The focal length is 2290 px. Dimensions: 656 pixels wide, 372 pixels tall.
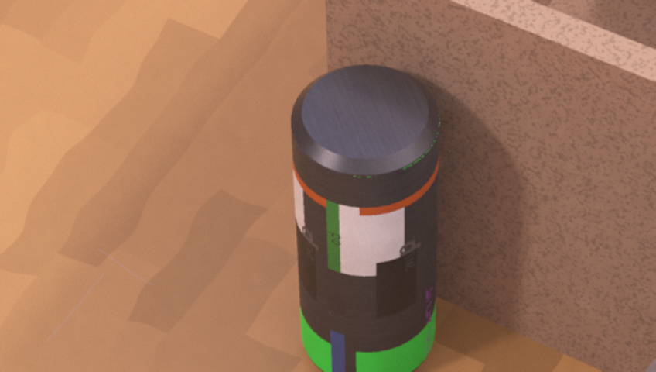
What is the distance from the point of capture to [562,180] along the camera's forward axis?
0.831m

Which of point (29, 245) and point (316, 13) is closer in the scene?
point (29, 245)

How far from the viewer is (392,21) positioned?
2.691 ft

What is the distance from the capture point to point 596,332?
885mm

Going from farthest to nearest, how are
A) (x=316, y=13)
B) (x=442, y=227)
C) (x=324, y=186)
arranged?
(x=316, y=13) → (x=442, y=227) → (x=324, y=186)

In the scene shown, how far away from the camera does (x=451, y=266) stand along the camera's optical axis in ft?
2.971

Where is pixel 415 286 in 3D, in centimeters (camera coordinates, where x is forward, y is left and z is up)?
(85.6, -3.3, -3.7)

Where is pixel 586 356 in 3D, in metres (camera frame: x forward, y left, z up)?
(0.899, -0.102, -0.067)

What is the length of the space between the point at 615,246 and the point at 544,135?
5.4 centimetres

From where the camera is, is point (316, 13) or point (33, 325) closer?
point (33, 325)

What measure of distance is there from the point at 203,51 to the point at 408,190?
23.1 centimetres

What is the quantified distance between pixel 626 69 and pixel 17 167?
31.1cm

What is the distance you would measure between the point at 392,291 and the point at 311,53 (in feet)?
0.639

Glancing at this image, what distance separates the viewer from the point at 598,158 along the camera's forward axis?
2.664 ft

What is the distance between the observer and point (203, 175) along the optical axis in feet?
3.184

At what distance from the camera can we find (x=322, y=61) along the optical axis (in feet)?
3.320

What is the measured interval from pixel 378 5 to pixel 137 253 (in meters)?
0.183

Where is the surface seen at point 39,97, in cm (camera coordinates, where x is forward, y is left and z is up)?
(100.2, 12.6, 3.9)

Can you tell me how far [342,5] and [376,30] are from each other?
0.015m

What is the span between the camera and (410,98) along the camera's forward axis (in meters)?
0.815

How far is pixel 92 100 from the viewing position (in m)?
1.000

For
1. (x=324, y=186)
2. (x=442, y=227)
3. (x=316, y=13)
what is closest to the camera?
(x=324, y=186)

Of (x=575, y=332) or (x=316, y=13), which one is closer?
(x=575, y=332)
